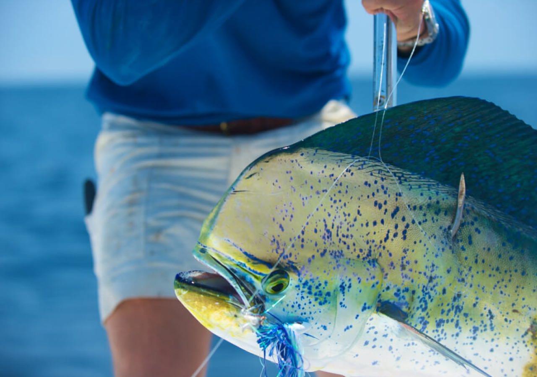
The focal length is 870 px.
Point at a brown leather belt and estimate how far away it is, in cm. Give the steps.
Location: (245, 125)
Opposite edges: (189, 128), (294, 121)
Size in the image = √((294 - 189)² + (128 - 121)²) = 105 px
True size ≈ 16.7 cm
Distance = focal length × true size / size in the image = 870 × 16.7 / 105 = 138.4 cm
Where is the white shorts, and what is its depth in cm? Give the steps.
Location: (168, 197)
Opposite edges: (94, 259), (335, 101)
Size in the image = √((335 - 94)² + (259 - 101)²) = 288 px
True size ≈ 43.5 cm
Distance = focal length × true size / size in the image = 870 × 43.5 / 288 = 131.4 cm
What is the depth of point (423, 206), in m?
0.835
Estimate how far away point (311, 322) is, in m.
0.825
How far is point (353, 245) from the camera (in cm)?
81.9
